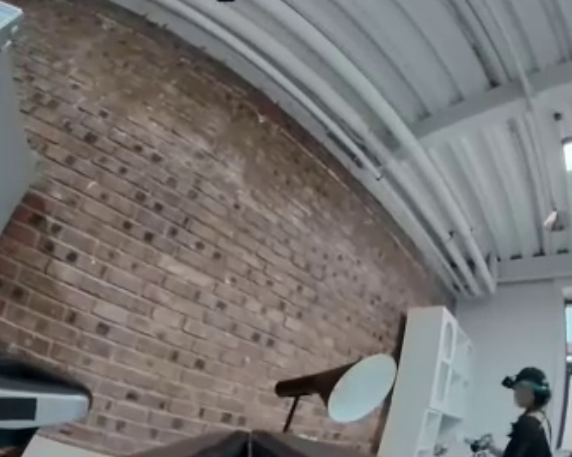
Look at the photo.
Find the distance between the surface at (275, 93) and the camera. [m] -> 1.48
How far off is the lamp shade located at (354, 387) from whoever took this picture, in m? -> 0.39
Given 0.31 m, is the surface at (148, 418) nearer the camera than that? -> no
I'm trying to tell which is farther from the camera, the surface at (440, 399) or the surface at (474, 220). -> surface at (474, 220)
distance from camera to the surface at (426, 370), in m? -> 1.37
